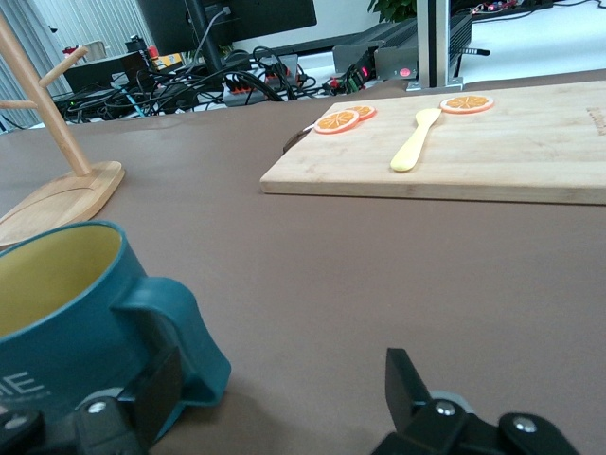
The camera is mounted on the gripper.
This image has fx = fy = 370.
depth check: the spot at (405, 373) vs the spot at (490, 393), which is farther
The spot at (490, 393)

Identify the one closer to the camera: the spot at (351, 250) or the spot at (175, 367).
The spot at (175, 367)

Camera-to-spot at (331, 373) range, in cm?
19.9 centimetres

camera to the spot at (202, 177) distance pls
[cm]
46.2 centimetres

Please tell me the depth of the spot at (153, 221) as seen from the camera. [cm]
39.2 centimetres

